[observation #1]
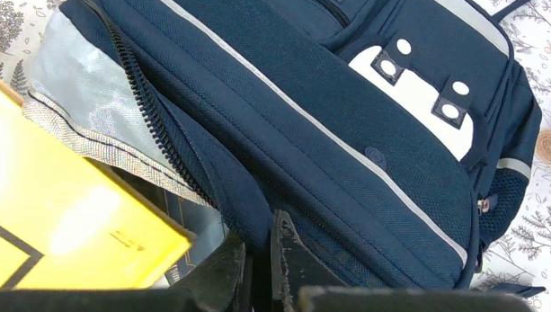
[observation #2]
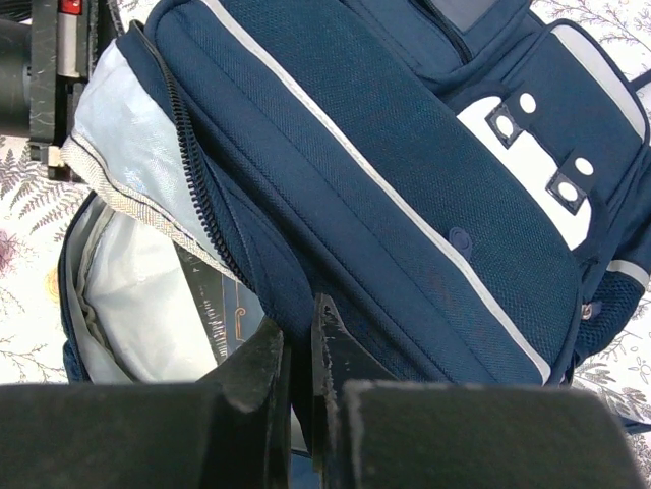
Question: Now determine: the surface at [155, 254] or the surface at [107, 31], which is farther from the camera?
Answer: Of the pair the surface at [155, 254] and the surface at [107, 31], the one farther out is the surface at [155, 254].

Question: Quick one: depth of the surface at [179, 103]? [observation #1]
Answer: The surface at [179, 103] sits 18.9 cm from the camera.

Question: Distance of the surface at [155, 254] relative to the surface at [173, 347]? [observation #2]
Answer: The actual distance between the surface at [173, 347] and the surface at [155, 254] is close to 7.4 cm.

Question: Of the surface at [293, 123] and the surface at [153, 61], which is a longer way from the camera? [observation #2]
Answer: Between the surface at [293, 123] and the surface at [153, 61], the more distant from the lens is the surface at [293, 123].

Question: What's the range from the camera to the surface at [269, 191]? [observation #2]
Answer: The scene depth at the surface at [269, 191] is 15.8 cm.

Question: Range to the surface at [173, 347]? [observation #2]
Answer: The camera sees the surface at [173, 347] at a depth of 33.3 cm.

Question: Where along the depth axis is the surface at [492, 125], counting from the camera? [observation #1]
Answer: The surface at [492, 125] appears at a camera distance of 31.8 cm.

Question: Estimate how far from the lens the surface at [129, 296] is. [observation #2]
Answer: The camera sees the surface at [129, 296] at a depth of 32.9 cm.

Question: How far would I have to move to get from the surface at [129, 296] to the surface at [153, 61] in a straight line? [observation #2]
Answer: The 3D distance between the surface at [129, 296] and the surface at [153, 61] comes to 23.9 cm.

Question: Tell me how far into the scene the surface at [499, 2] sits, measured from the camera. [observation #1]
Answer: As far as I can tell, the surface at [499, 2] is 47.0 cm from the camera.

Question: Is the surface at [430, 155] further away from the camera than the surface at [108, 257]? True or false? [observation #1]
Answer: True.

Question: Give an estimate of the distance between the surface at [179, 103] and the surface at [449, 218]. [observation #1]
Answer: Measured in 3D, the distance from the surface at [179, 103] to the surface at [449, 218] is 16.6 cm.

